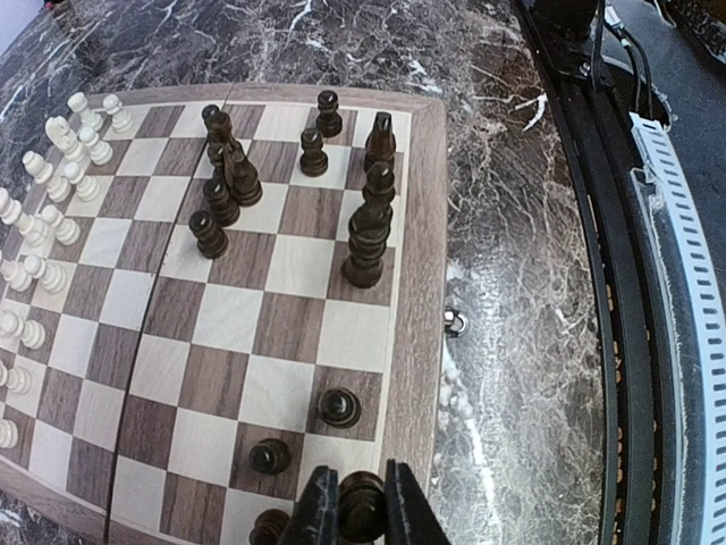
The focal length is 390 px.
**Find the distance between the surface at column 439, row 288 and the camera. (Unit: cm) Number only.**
18.1

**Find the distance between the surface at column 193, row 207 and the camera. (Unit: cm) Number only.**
19.9

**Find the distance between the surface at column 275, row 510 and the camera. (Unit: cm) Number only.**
14.1

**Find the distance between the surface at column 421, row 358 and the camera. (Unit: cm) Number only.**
16.9

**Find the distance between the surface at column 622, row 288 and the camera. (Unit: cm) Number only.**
20.6

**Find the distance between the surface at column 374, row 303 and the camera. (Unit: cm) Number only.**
17.9

